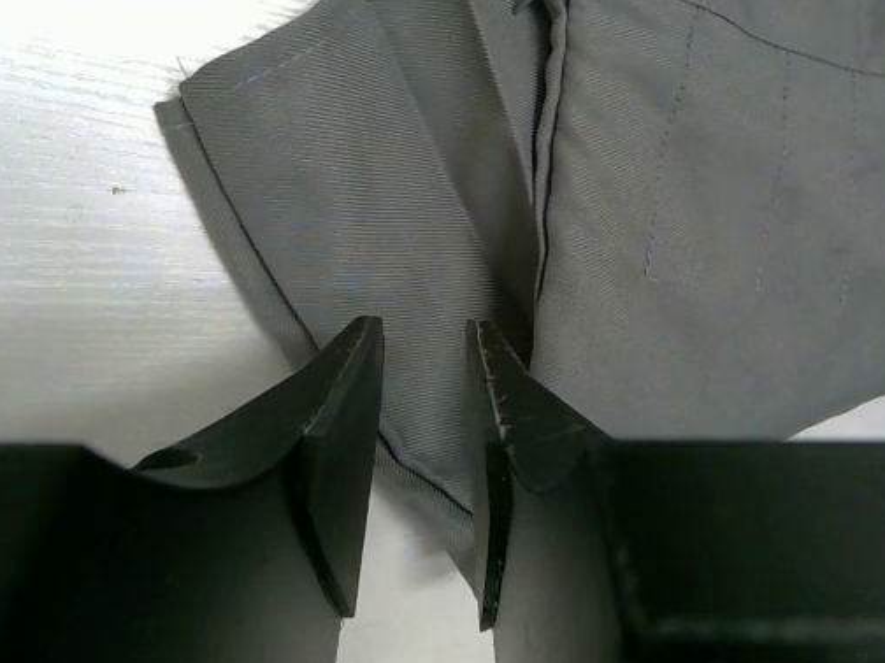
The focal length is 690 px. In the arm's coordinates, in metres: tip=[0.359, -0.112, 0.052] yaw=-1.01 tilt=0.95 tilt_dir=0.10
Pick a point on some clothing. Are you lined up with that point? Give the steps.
Clothing: pixel (715, 176)
Where the gripper would land if lowered vertically: (358, 315)
Offset right in the image ≈ 0.111 m
Offset up in the image ≈ 0.038 m
Image right, in the arm's axes = (cos(yaw), sin(yaw)) = (cos(-1.01), sin(-1.01)) = (0.532, -0.847)
Image up, in the arm's axes = (-sin(yaw), cos(yaw)) = (0.847, 0.532)
Move = offset right · image right + offset up · image up = 0.111 · (0.532, -0.847) + 0.038 · (0.847, 0.532) = (0.091, -0.074) m
Goal = tip + move = (0.359, -0.112) + (0.091, -0.074) = (0.450, -0.186) m
Distance to move = √(0.091² + (-0.074)²) = 0.117 m
Lined up (within 0.02 m)? 0.117 ≥ 0.02, so no
